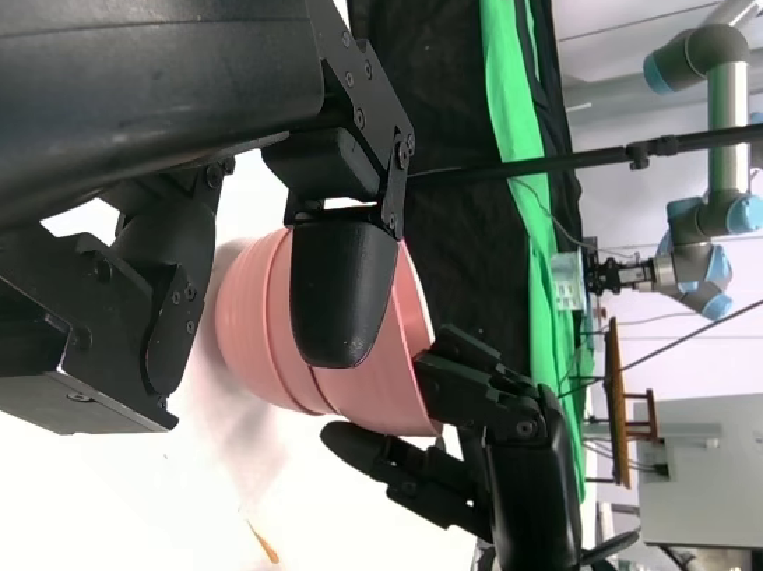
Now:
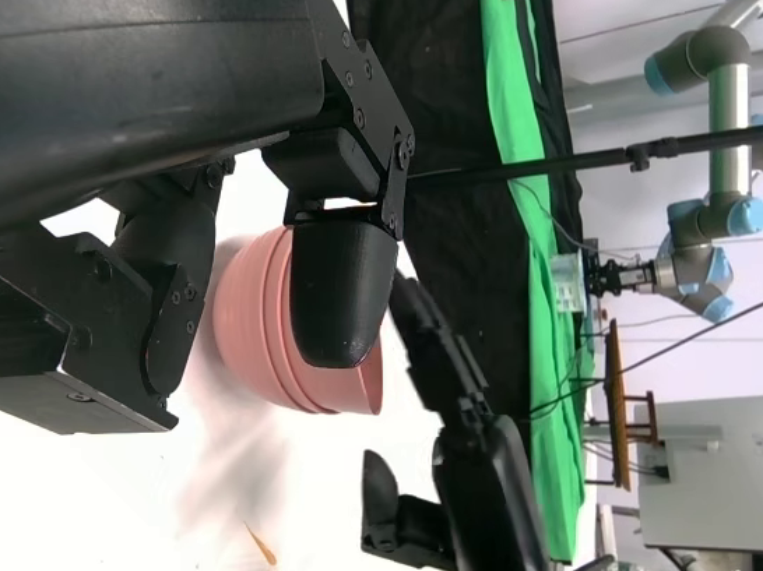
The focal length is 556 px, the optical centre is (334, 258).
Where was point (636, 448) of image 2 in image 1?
[636, 446]
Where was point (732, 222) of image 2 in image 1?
[732, 220]
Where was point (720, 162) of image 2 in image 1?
[719, 160]
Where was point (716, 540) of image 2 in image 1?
[715, 538]
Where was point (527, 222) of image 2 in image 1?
[527, 221]
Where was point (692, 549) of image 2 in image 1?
[691, 546]
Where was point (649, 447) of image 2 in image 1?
[648, 445]
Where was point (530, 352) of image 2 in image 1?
[530, 351]
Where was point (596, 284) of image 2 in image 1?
[595, 282]
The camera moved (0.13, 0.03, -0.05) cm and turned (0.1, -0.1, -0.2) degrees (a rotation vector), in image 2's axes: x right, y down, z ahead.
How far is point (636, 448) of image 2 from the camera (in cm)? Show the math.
In image 1: (636, 446)
Lens distortion: small
Corrected for the turn = (636, 446) rotated by (-0.1, 0.1, 0.2) degrees = (637, 448)
Disparity in x = 637 − 636 = 1 px, too small to triangulate
Estimated depth ≈ 160.3 cm
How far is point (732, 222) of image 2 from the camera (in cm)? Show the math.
In image 1: (732, 220)
Lens distortion: small
Corrected for the turn = (732, 220) rotated by (-0.1, 0.1, 0.2) degrees = (734, 222)
Disparity in x = 734 − 732 = 2 px, too small to triangulate
Estimated depth ≈ 118.9 cm
